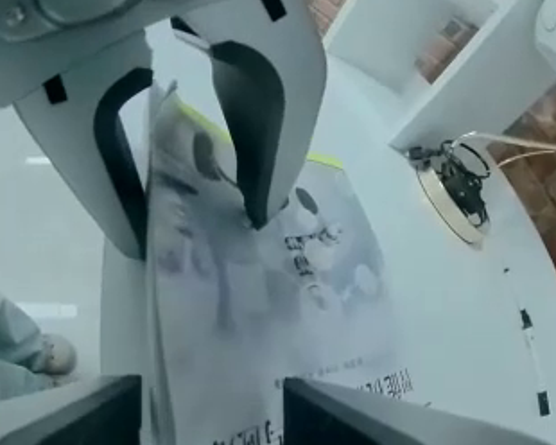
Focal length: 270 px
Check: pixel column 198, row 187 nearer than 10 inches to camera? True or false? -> true
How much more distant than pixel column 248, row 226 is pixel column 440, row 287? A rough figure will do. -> 4 inches farther.
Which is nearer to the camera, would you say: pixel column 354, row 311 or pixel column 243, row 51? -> Pixel column 243, row 51, I think.
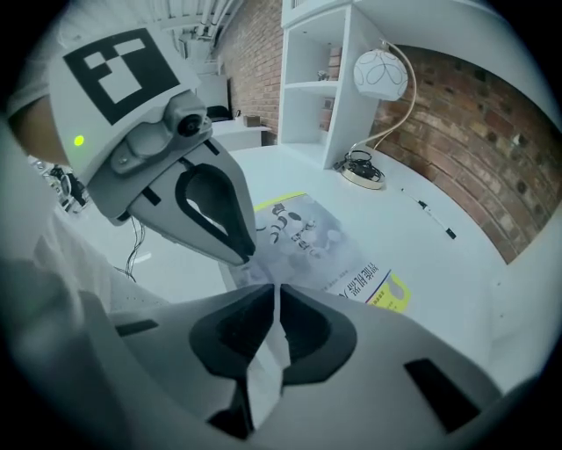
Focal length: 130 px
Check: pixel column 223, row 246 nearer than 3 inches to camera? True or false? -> false
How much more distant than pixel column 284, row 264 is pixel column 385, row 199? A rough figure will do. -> 5 inches farther.
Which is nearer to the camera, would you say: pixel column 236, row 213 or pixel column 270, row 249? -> Pixel column 236, row 213, I think.
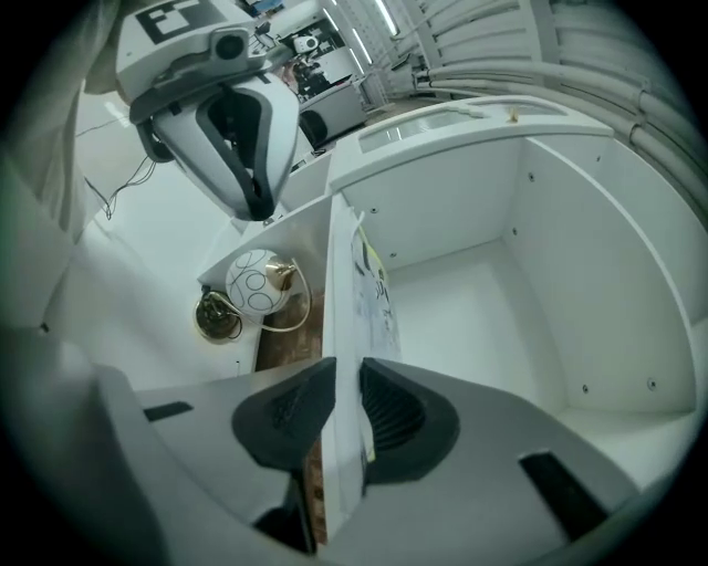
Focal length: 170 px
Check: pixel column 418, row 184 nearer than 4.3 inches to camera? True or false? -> false
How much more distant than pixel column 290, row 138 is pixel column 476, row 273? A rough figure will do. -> 9 inches farther.
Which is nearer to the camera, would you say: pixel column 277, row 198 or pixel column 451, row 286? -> Pixel column 277, row 198, I think.
